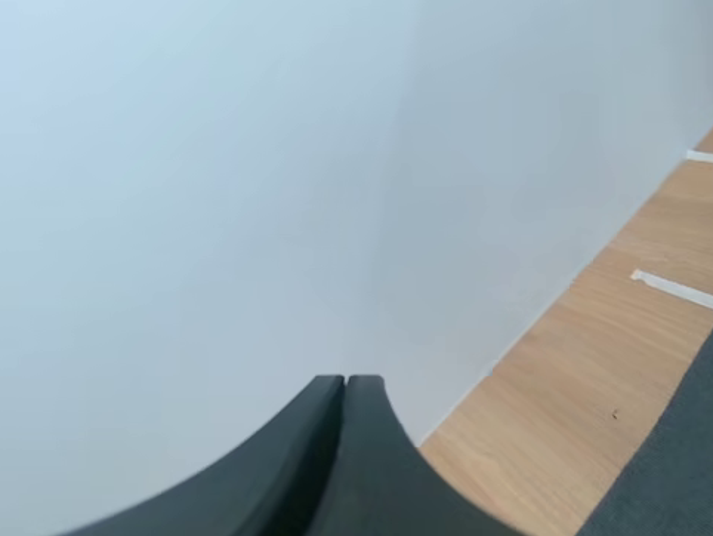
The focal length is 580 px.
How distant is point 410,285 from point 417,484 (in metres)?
0.455

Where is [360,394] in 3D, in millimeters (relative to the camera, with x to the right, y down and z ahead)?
(1, 25, 114)

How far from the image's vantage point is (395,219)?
50.5 cm

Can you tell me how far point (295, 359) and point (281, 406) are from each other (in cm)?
4.5

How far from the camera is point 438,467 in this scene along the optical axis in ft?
1.791

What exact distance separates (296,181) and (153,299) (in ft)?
0.466

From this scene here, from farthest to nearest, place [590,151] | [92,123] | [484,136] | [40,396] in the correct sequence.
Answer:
[590,151]
[484,136]
[40,396]
[92,123]

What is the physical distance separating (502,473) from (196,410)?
0.265 m

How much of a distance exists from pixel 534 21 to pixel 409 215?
0.209 meters

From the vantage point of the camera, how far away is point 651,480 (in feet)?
1.238

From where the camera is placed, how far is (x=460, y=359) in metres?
0.573

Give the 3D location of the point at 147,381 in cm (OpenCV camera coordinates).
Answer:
(-16.3, 8.9, 46.8)

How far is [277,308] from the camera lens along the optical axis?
490 mm

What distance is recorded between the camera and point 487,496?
488 millimetres

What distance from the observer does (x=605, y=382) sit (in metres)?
0.483

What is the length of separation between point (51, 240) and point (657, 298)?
498 mm

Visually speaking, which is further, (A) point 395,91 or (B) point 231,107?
(A) point 395,91

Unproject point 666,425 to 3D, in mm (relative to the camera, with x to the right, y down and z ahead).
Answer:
(225, 115, 400)

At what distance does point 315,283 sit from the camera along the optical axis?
49.5cm

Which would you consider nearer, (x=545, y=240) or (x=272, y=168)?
(x=272, y=168)

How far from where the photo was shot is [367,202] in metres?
0.491

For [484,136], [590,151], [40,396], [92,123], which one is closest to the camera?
[92,123]
